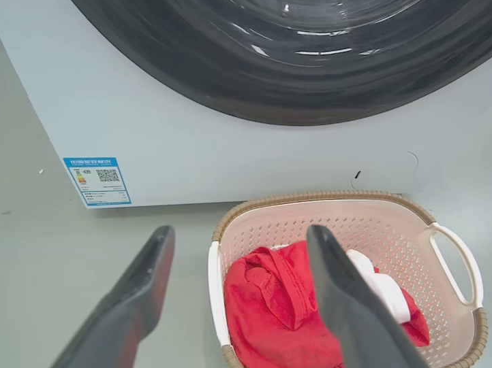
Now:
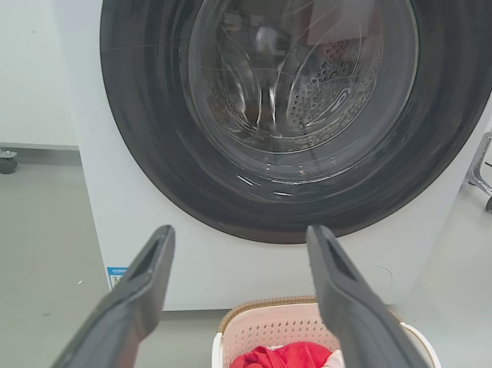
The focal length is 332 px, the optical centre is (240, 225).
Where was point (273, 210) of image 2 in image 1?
[288, 76]
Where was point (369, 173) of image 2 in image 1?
[431, 19]
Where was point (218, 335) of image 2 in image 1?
[214, 245]
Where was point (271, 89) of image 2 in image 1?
out of view
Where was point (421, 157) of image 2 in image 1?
out of view
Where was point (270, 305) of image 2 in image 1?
[277, 203]
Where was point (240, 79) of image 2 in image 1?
out of view
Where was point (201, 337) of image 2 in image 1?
[192, 235]
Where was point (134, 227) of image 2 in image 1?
[91, 103]
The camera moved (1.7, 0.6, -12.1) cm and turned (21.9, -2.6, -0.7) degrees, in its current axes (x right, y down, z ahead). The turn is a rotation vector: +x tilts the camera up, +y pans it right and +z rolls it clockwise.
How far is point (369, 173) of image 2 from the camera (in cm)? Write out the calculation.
Same point in image 1: (431, 19)
Lens distortion: too large to triangulate
Depth by eye ~ 48.3 cm
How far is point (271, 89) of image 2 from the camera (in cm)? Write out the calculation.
Same point in image 1: out of view, so can't triangulate
Depth by eye ~ 46.4 cm
